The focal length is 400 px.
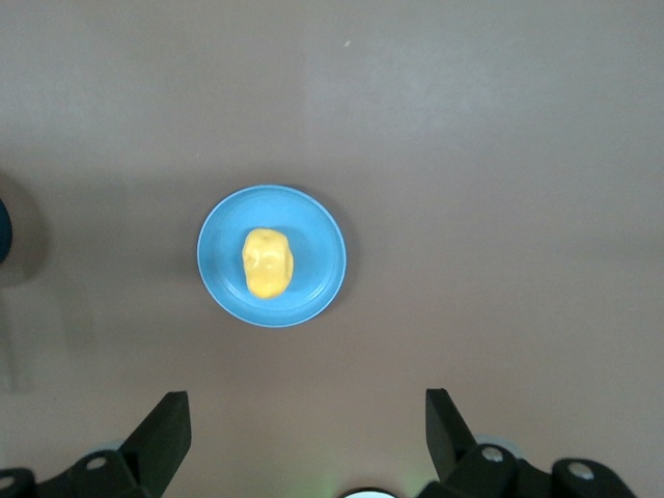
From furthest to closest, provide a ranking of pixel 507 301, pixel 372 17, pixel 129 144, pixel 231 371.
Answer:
pixel 231 371 > pixel 507 301 > pixel 129 144 > pixel 372 17

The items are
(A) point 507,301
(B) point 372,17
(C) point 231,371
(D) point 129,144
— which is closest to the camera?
(B) point 372,17

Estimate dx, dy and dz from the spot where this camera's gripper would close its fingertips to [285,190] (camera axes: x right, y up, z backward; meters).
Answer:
(-0.052, 0.138, -0.356)

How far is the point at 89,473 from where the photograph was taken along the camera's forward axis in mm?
99

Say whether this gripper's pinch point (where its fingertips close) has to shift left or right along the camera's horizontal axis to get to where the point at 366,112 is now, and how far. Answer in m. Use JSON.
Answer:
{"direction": "right", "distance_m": 0.051}

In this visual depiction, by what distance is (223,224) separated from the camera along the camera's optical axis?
53.5 cm

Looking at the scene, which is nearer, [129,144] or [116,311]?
[129,144]

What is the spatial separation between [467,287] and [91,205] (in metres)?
0.531

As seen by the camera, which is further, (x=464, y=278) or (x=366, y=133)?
(x=464, y=278)

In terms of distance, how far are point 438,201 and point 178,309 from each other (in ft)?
1.308

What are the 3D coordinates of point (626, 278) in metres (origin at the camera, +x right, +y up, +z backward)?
(0.406, -0.039, -0.554)

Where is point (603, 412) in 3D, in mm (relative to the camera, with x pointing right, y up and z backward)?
(418, -252, -619)

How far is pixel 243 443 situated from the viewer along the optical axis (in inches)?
25.76

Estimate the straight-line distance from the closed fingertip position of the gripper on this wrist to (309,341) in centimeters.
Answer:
44.0

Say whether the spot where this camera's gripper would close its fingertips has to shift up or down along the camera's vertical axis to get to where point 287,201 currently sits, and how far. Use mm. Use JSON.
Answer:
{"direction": "up", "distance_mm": 124}

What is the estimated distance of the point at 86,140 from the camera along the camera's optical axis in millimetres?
518

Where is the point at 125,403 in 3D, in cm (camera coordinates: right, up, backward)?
(-33.5, -24.4, -63.6)

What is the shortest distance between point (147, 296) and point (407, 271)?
37.5cm

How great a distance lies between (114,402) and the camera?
0.636 metres

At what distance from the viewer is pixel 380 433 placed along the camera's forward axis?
2.104 feet

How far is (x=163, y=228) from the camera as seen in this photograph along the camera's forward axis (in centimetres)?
55.0

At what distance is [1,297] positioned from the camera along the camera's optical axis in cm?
58.7

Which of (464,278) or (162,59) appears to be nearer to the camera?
(162,59)

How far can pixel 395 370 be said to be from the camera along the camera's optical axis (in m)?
0.606

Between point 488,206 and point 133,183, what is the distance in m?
0.473

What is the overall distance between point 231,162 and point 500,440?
1.928ft

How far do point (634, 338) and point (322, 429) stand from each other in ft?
1.601
